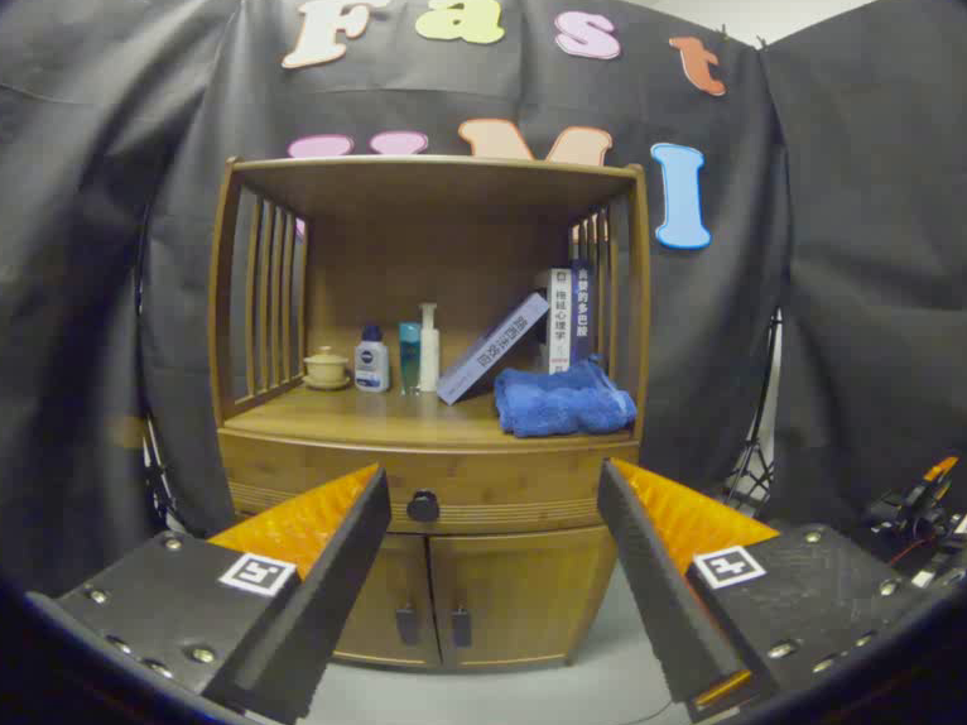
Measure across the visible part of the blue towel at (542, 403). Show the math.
Real size ≈ 16.1 cm
Opposite edges: (497, 410), (622, 391)
Size in the image = √((622 - 497)² + (410 - 391)²) = 126 px
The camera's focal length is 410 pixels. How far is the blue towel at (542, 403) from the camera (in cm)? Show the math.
Distance from the camera = focal length × real size / size in the image = 410 × 16.1 / 126 = 52.4 cm
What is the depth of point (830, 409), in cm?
85.5
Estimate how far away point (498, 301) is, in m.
0.846
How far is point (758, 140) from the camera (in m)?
0.988
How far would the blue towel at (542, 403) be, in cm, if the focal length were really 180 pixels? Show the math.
Distance from the camera = focal length × real size / size in the image = 180 × 16.1 / 126 = 23.0 cm
